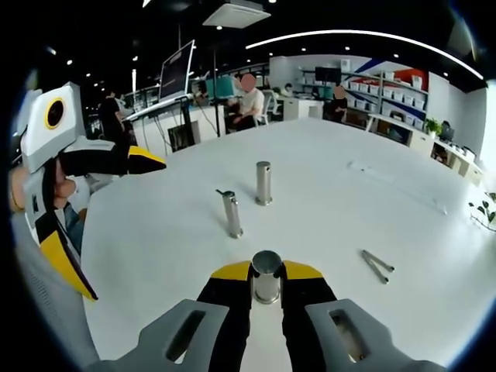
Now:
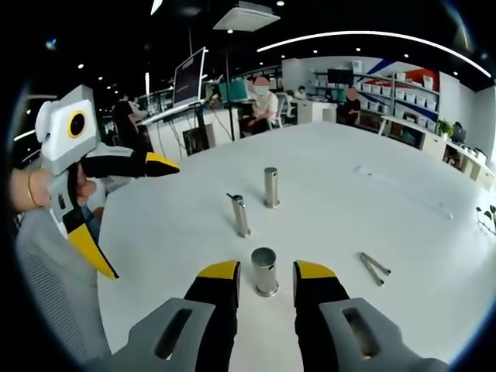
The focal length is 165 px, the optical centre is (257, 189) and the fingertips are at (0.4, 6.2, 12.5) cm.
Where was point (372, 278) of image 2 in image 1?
[376, 276]
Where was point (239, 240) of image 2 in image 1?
[231, 241]
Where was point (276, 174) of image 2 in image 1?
[269, 169]
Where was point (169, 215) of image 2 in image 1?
[155, 214]
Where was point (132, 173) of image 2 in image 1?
[114, 170]
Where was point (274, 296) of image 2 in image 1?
[275, 302]
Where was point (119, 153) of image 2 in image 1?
[100, 146]
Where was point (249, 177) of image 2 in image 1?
[238, 173]
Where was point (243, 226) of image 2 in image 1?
[235, 226]
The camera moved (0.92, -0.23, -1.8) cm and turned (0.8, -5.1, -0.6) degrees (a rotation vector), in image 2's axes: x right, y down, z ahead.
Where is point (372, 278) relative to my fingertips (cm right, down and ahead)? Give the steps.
Match in image 1: (376, 276)
Lens distortion: too large to triangulate
Depth: about 13.6 cm
Right of the camera: about 13.4 cm
Down from the camera: about 10.5 cm
From the fingertips = (right, down, depth) - fingertips = (13.4, 10.5, 13.6) - (0.4, 6.2, 12.5) = (13.0, 4.3, 1.1) cm
Is that point where the fingertips would close? no
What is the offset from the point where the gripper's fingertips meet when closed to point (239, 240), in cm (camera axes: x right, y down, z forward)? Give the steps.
Match in image 1: (231, 241)
Lens distortion: small
Without the rotation = (231, 241) rotated by (-0.8, 5.1, 0.6) degrees = (245, 243)
Disparity in x = 245 - 239 = 6 px, too small to triangulate
Depth: about 21.2 cm
Right of the camera: about -2.4 cm
Down from the camera: about 6.9 cm
From the fingertips = (right, down, depth) - fingertips = (-2.4, 6.9, 21.2) - (0.4, 6.2, 12.5) = (-2.8, 0.7, 8.7) cm
Is that point where the fingertips would close? no
